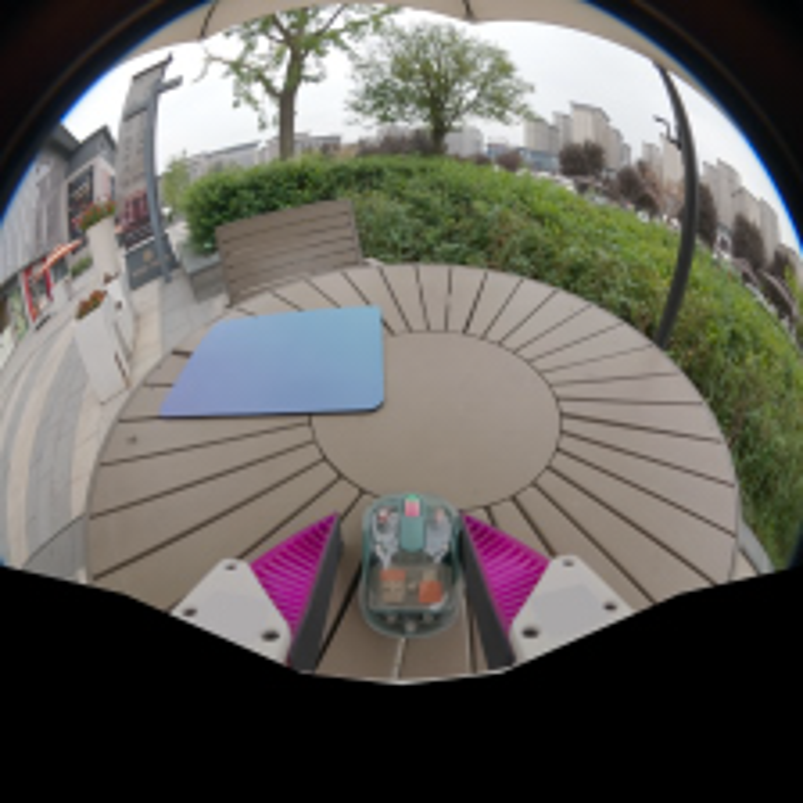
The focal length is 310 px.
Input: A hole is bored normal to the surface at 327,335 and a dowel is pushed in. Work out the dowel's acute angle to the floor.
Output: 89 degrees
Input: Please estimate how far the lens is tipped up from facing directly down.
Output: 48 degrees
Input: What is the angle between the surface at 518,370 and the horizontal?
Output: 0 degrees
